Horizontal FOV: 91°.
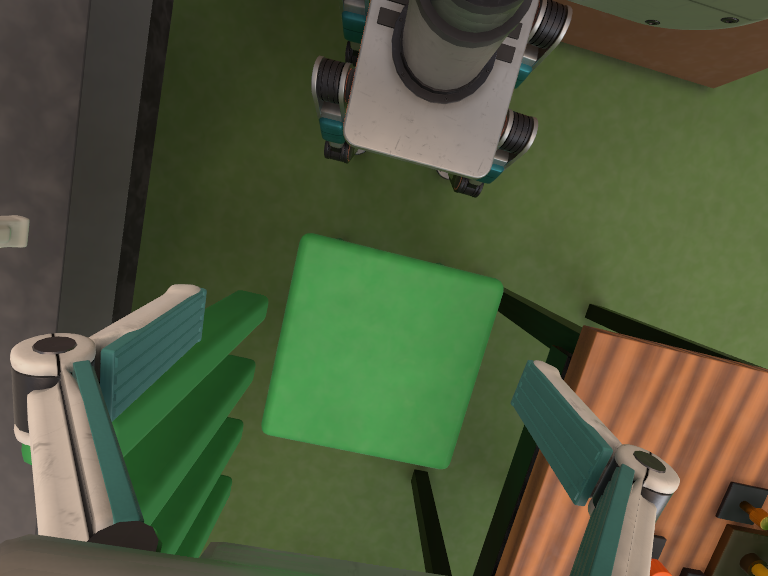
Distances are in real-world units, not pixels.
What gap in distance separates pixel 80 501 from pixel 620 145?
1.590 m

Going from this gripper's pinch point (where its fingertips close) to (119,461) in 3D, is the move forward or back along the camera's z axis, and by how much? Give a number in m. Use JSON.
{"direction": "back", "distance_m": 0.097}

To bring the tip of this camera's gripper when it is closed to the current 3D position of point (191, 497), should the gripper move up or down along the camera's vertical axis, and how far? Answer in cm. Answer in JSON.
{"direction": "down", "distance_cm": 20.5}

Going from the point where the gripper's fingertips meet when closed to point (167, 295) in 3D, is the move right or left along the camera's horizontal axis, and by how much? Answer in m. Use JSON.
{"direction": "left", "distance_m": 0.076}

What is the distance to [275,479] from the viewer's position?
1.471 m

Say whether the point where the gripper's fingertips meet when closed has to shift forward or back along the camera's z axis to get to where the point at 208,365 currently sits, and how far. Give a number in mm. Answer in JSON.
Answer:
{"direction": "forward", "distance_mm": 175}

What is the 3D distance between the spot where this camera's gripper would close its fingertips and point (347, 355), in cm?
71.1

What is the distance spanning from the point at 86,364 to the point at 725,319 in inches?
75.28

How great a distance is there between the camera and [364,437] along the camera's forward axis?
90.5cm

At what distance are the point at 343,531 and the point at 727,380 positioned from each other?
143.8 cm

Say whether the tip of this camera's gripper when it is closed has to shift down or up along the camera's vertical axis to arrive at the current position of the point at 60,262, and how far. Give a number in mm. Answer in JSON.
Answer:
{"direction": "up", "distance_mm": 62}

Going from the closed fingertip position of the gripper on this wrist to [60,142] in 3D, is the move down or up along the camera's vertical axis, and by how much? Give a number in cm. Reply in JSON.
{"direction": "up", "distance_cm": 21.4}

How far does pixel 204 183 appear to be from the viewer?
125.9cm

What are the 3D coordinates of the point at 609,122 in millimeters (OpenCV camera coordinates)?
(765, -561, 1277)

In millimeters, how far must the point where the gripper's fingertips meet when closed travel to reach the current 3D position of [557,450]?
84

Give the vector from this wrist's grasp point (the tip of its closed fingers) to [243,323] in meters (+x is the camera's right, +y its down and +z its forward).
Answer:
(-0.155, 0.014, 0.263)

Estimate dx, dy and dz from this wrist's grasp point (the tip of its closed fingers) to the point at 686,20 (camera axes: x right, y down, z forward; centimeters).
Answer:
(25.9, -25.0, 14.3)

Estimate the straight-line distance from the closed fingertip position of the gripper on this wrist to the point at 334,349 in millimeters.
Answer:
709

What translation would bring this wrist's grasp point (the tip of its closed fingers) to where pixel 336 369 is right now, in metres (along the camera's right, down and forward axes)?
(-0.103, 0.161, 0.701)

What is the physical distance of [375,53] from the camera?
0.701 metres
